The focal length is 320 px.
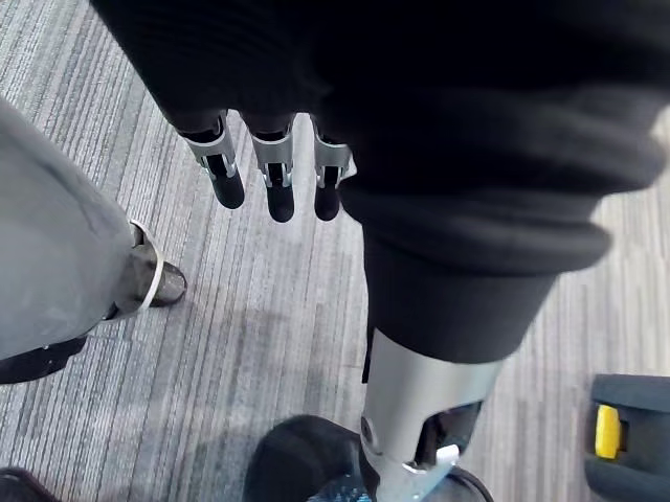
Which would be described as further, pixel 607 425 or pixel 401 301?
pixel 607 425

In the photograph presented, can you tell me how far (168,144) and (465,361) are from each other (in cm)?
51.1

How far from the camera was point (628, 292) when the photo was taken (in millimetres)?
732

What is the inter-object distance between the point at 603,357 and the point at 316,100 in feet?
2.80

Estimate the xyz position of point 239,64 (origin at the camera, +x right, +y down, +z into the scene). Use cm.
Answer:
(-2.2, -4.1, 6.7)

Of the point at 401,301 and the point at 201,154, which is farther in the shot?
the point at 201,154

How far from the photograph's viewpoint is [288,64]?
6.3 centimetres

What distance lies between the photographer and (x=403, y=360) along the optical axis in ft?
0.24

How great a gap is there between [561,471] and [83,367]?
805 millimetres

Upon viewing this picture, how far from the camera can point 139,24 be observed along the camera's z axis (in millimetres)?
62

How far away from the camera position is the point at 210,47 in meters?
0.06

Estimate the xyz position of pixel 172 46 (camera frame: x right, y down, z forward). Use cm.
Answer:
(-3.6, -4.5, 6.6)

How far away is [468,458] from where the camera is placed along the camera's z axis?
532 mm

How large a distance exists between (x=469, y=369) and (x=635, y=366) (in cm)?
91.4

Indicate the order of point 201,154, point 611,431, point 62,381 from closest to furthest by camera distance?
point 201,154, point 62,381, point 611,431

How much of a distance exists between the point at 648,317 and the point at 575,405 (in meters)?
0.33

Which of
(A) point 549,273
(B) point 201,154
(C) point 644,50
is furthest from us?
(B) point 201,154

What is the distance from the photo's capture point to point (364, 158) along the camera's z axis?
0.07m

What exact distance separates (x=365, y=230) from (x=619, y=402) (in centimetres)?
81.9

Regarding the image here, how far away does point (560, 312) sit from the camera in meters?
0.65

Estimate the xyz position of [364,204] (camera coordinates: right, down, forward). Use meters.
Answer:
(0.005, -0.012, 0.067)

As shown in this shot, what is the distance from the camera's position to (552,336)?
630 mm

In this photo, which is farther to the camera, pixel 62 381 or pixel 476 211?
pixel 62 381
